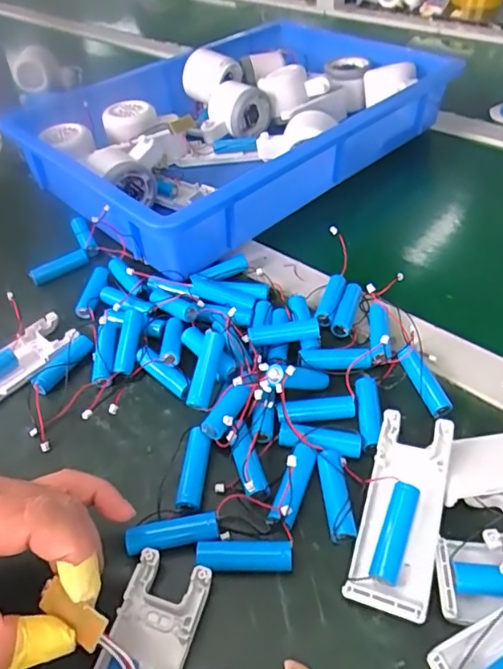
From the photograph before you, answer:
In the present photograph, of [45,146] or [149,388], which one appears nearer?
[149,388]

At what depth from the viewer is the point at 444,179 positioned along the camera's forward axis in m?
0.61

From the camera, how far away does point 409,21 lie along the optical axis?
0.89 metres

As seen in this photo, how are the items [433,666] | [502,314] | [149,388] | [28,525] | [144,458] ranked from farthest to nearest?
[502,314] → [149,388] → [144,458] → [433,666] → [28,525]

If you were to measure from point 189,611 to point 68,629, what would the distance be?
0.07 m

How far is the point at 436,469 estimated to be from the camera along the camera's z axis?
301 mm

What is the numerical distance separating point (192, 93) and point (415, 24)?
20.40 inches

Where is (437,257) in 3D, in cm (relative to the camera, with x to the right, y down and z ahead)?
(23.5, -9.9, 66.6)

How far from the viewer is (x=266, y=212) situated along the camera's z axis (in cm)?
45.6

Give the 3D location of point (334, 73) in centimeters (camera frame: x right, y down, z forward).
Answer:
(9.7, -30.7, 59.7)

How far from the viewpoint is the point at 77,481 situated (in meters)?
0.28

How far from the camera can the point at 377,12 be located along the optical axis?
932mm

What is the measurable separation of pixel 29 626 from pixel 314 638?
13.5 centimetres

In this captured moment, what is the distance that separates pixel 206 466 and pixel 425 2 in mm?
961

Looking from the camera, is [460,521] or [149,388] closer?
[460,521]

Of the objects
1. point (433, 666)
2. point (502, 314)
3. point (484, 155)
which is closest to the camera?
point (433, 666)

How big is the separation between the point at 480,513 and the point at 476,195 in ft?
1.44

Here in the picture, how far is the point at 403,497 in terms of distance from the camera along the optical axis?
0.29 m

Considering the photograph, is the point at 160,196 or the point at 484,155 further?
the point at 484,155

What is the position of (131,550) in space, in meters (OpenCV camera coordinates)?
(-0.064, 0.115, 0.290)

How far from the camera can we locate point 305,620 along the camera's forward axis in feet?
0.91

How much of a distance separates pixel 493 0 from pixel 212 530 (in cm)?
104.4

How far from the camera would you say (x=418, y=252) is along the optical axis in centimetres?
66.8
